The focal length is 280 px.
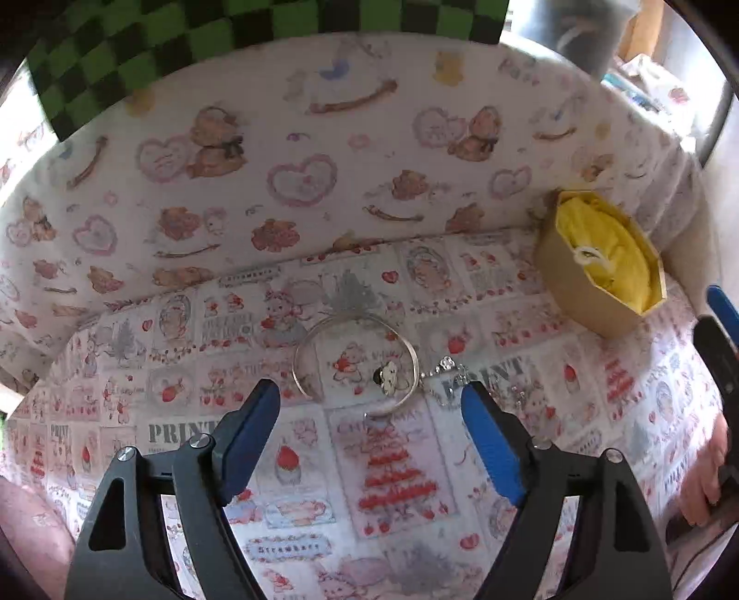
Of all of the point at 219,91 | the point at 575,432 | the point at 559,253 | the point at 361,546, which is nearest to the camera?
the point at 219,91

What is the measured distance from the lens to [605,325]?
0.492ft

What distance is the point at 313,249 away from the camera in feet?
0.594

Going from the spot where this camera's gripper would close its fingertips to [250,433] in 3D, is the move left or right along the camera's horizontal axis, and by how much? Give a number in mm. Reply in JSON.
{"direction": "left", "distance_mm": 38}

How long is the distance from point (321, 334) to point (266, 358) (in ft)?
0.113

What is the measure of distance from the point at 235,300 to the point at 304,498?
0.122 m

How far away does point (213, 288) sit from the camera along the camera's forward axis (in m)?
0.169

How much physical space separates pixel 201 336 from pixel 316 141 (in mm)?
130

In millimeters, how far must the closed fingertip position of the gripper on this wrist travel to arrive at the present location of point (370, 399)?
18

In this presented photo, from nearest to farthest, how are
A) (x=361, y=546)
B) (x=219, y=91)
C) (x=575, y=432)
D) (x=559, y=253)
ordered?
(x=219, y=91)
(x=361, y=546)
(x=575, y=432)
(x=559, y=253)

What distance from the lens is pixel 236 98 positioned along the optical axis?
81 mm

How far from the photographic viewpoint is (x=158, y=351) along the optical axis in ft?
0.484

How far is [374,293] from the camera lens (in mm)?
173

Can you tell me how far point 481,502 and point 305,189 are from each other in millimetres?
189

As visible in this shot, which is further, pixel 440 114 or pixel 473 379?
pixel 473 379

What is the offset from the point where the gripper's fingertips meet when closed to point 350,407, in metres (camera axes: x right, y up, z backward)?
(-0.009, -0.016, -0.009)

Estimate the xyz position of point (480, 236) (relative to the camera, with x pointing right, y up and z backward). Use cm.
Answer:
(8.5, 5.4, -19.7)

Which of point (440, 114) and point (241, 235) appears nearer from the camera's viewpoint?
point (440, 114)

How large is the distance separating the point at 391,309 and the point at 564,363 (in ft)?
0.395

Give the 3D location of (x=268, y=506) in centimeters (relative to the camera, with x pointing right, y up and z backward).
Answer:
(-5.0, -9.9, -11.0)

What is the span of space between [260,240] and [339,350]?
0.265 feet

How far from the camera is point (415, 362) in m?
0.153

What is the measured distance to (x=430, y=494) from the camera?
0.118 m

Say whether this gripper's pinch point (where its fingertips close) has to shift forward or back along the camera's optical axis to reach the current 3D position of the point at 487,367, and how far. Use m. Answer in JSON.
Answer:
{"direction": "forward", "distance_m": 0.022}

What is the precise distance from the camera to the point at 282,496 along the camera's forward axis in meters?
0.114

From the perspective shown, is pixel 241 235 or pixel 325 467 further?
pixel 241 235

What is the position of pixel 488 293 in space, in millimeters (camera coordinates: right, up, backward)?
(80, 10, -175)
